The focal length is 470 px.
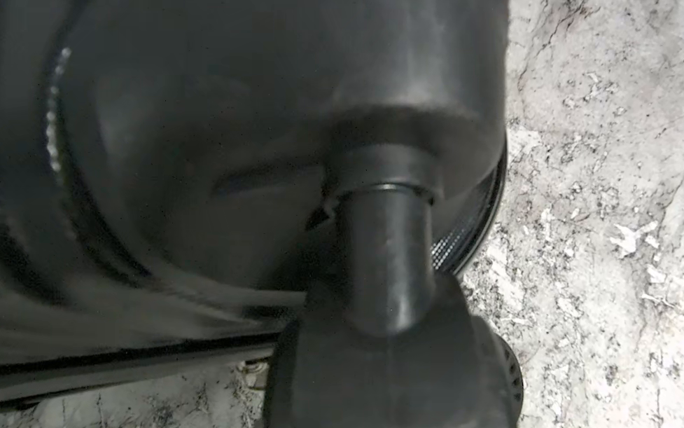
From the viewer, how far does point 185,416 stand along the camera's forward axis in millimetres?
279

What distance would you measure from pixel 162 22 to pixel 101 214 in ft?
0.089

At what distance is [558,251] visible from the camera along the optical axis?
27.4cm

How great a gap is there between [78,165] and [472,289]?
0.243 meters

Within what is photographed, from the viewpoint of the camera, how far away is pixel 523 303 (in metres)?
0.269

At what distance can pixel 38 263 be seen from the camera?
7.4 centimetres

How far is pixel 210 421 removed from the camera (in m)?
0.276

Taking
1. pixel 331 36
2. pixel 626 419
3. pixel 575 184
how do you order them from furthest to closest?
pixel 575 184 → pixel 626 419 → pixel 331 36

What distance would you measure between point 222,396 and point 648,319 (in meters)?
0.252

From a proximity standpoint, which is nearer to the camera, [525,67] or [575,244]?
[575,244]

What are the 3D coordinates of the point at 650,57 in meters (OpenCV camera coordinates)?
(0.203, -0.096, 0.298)

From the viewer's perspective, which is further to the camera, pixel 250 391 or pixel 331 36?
pixel 250 391

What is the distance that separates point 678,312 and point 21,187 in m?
0.310

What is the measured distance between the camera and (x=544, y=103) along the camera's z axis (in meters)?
0.299

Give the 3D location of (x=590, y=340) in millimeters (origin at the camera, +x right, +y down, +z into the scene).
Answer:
(144, 69, 260)

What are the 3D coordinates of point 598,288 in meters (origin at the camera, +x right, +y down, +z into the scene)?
(0.152, 0.042, 0.266)

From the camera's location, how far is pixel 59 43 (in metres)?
0.064

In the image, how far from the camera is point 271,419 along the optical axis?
0.064 meters

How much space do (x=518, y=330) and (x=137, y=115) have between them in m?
0.253

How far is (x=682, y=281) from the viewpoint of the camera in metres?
0.261

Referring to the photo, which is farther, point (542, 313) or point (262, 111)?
point (542, 313)

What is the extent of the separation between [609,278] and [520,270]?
0.052m

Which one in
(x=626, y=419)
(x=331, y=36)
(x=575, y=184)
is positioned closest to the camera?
(x=331, y=36)
